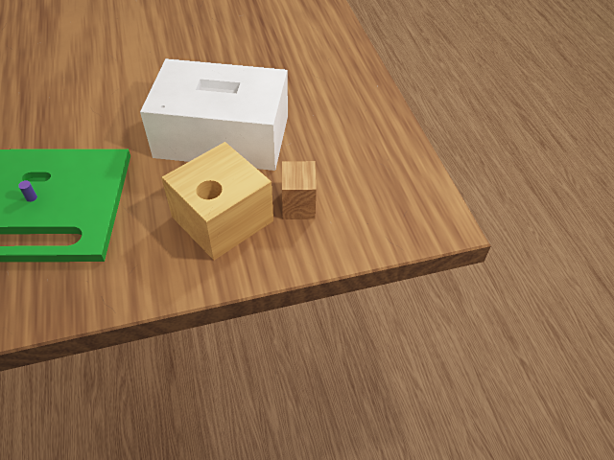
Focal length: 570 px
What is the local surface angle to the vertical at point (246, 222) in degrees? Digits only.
0
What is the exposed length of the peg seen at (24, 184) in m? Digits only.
0.019
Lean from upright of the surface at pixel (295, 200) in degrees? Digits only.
0
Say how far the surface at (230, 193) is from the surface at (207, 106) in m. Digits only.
0.115
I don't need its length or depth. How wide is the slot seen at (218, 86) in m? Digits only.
0.018
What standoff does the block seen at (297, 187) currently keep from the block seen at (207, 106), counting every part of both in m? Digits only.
0.031
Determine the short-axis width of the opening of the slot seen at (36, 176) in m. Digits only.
0.014
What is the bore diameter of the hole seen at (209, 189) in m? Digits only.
0.024
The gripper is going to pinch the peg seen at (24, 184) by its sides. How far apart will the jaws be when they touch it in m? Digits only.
0.011
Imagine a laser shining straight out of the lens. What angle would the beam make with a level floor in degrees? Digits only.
51
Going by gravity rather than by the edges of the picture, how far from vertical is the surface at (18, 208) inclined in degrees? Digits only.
90
